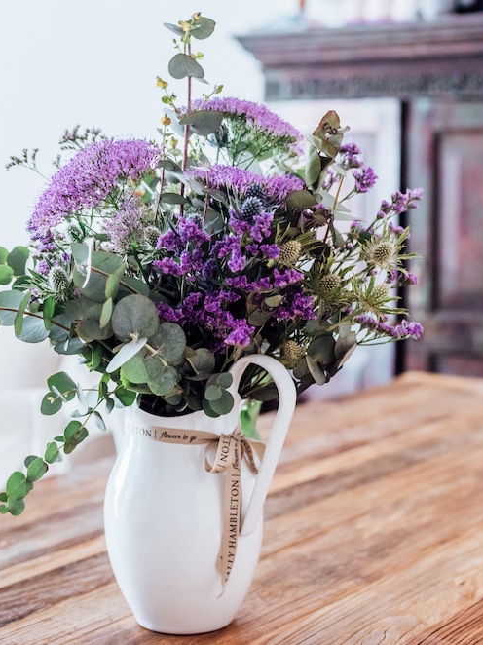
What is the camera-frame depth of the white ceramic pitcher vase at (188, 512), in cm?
81.4
